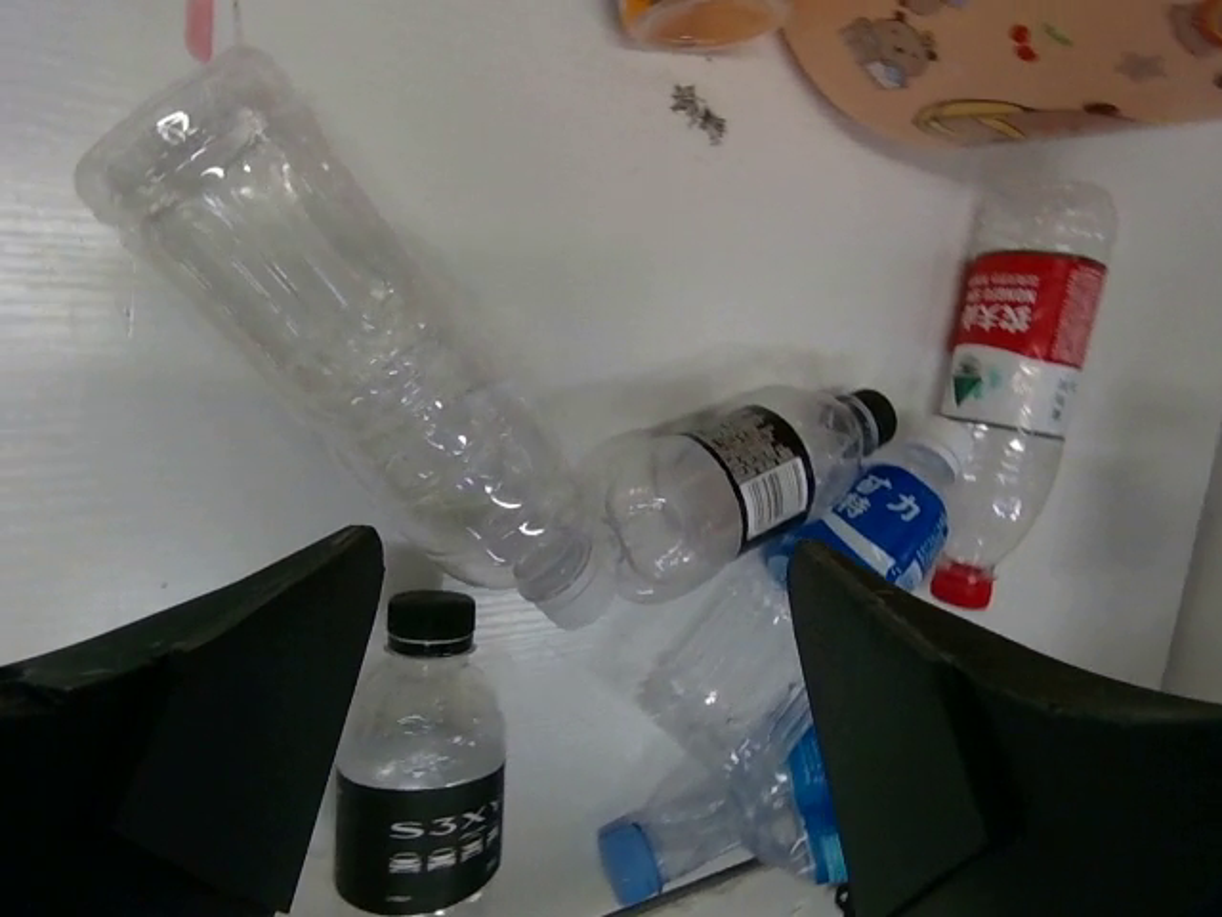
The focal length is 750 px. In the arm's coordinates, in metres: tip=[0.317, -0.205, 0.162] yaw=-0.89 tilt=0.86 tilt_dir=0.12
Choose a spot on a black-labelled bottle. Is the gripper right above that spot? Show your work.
Black-labelled bottle: pixel (736, 480)
Where the gripper would land: (390, 448)
Offset right in the image ≈ 0.119 m
Offset up in the image ≈ -0.015 m
Image right, in the arm's axes = (cos(yaw), sin(yaw)) = (cos(-0.89), sin(-0.89)) = (0.629, -0.777)
Image up, in the arm's axes = (-sin(yaw), cos(yaw)) = (0.777, 0.629)
Move = offset right × image right + offset up × image up = 0.119 × (0.629, -0.777) + (-0.015) × (0.777, 0.629) = (0.063, -0.102) m
New position = tip + move = (0.317, -0.205) + (0.063, -0.102) = (0.380, -0.307) m
Length of the move = √(0.063² + (-0.102)²) = 0.120 m
Lined up (within 0.02 m)? 0.120 ≥ 0.02, so no
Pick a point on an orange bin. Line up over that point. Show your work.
Orange bin: pixel (993, 79)
Where the gripper would land: (390, 448)
Offset right in the image ≈ 0.195 m
Offset up in the image ≈ 0.131 m
Image right, in the arm's axes = (cos(yaw), sin(yaw)) = (cos(-0.89), sin(-0.89)) = (0.629, -0.777)
Image up, in the arm's axes = (-sin(yaw), cos(yaw)) = (0.777, 0.629)
Move = offset right × image right + offset up × image up = 0.195 × (0.629, -0.777) + 0.131 × (0.777, 0.629) = (0.224, -0.069) m
New position = tip + move = (0.317, -0.205) + (0.224, -0.069) = (0.541, -0.274) m
Length of the move = √(0.224² + (-0.069)²) = 0.234 m
Lined up already (within 0.02 m)? 0.234 ≥ 0.02, so no
